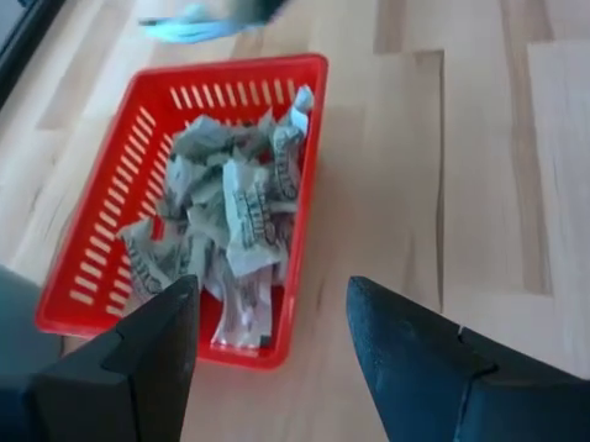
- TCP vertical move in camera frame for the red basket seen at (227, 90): Up
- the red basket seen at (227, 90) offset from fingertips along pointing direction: 14.2 centimeters
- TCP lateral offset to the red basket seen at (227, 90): Left 1.6 centimeters
